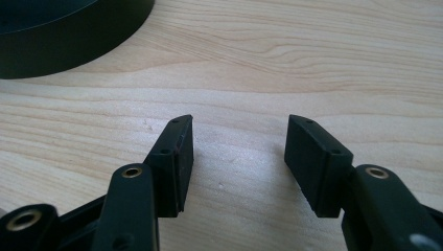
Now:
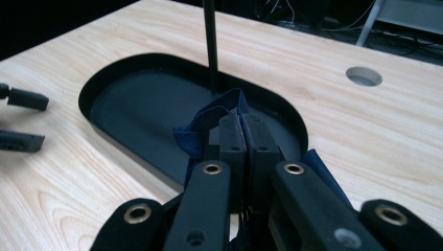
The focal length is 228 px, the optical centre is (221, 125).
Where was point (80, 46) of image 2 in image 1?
out of view
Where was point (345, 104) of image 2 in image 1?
out of view
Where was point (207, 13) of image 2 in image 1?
out of view
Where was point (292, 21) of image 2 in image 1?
out of view
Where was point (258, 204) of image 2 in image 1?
on the gripper
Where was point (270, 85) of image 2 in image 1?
out of view
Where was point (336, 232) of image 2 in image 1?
on the gripper
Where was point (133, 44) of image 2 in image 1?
out of view
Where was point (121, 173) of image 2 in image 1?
out of view
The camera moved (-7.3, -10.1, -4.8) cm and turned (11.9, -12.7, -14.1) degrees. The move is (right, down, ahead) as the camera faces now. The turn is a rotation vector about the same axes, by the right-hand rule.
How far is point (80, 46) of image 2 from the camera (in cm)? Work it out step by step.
In image 1: out of view, so can't triangulate
Depth ≈ 43.3 cm
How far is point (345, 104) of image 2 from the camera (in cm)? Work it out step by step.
In image 1: out of view, so can't triangulate
Depth ≈ 29.6 cm
